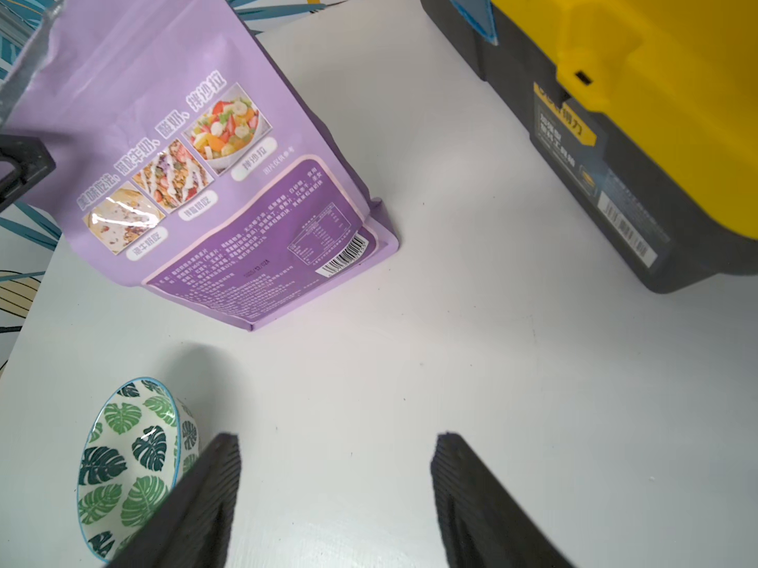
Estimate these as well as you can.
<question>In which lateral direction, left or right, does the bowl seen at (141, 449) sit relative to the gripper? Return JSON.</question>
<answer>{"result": "left"}</answer>
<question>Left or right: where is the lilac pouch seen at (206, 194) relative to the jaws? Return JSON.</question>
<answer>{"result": "left"}</answer>
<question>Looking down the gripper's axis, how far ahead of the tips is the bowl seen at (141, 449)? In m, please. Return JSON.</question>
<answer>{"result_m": 0.155}</answer>
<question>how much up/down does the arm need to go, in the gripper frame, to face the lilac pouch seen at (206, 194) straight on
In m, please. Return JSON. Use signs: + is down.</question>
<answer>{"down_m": -0.023}</answer>
